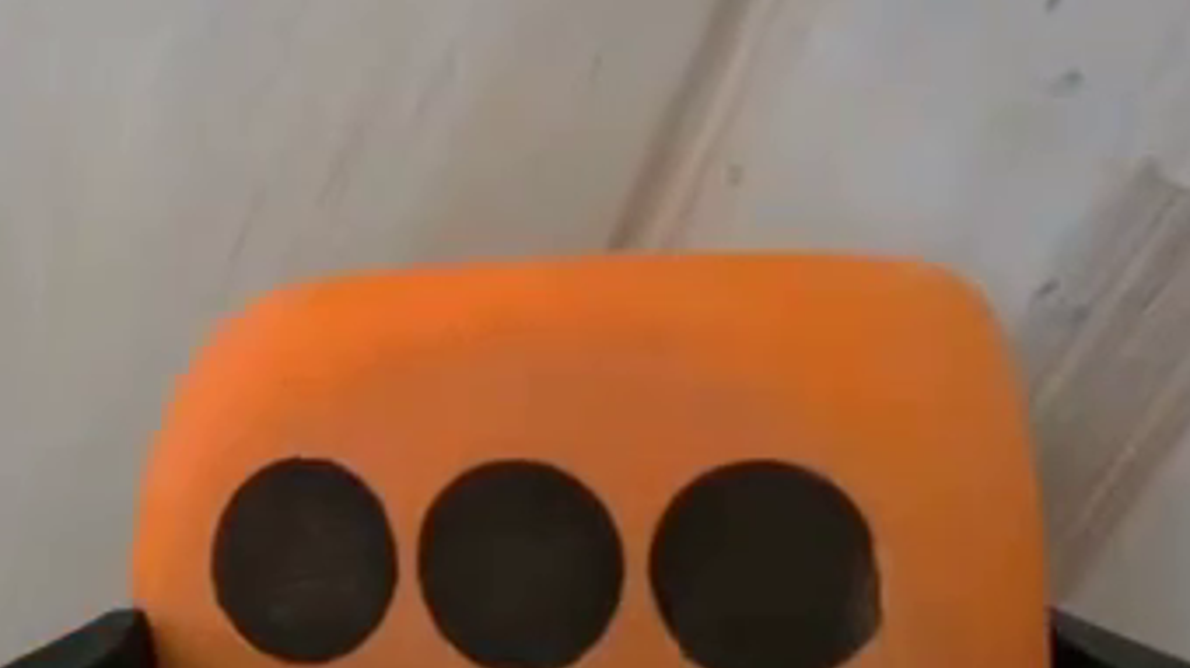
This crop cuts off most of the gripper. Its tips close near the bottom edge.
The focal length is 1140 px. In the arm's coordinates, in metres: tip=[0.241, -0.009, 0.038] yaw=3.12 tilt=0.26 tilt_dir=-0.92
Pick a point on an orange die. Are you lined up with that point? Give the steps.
Orange die: at (582, 652)
Where the gripper would land: (584, 654)
Offset right in the picture ≈ 0.002 m
Offset up in the picture ≈ 0.006 m
Picture right, in the arm's axes = (cos(yaw), sin(yaw)) = (cos(3.12), sin(3.12)) = (-1.000, 0.022)
Picture up, in the arm's axes = (-sin(yaw), cos(yaw)) = (-0.022, -1.000)
Move = offset right · picture right + offset up · picture up = 0.002 · (-1.000, 0.022) + 0.006 · (-0.022, -1.000) = (-0.002, -0.006) m
Goal = tip + move = (0.241, -0.009) + (-0.002, -0.006) = (0.239, -0.015) m
Length of the move = √((-0.002)² + (-0.006)²) = 0.006 m
Lined up (within 0.02 m)? 0.006 < 0.02, so yes
